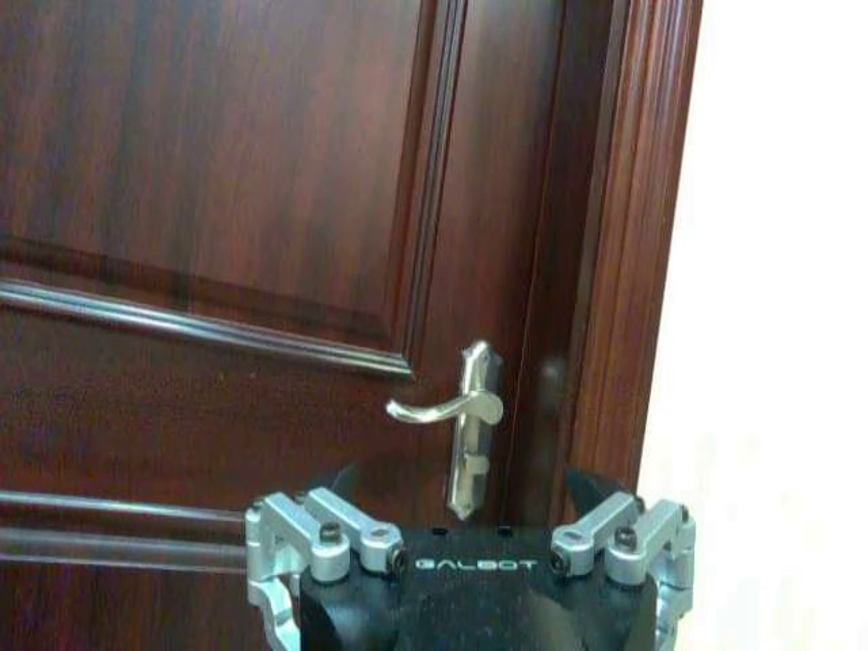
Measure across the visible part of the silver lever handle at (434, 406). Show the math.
Actual size ≈ 12.4 cm
Opposite edges: (387, 406), (502, 406)
Apparent size = 502 - 387 = 115 px
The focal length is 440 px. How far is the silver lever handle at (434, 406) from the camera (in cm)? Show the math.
Depth = focal length * actual size / apparent size = 440 * 12.4 / 115 = 47.4 cm
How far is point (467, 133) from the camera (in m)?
0.49
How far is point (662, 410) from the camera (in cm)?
44.5
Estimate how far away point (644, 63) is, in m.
0.41
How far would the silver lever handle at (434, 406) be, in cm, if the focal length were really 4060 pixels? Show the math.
Depth = focal length * actual size / apparent size = 4060 * 12.4 / 115 = 437.8 cm
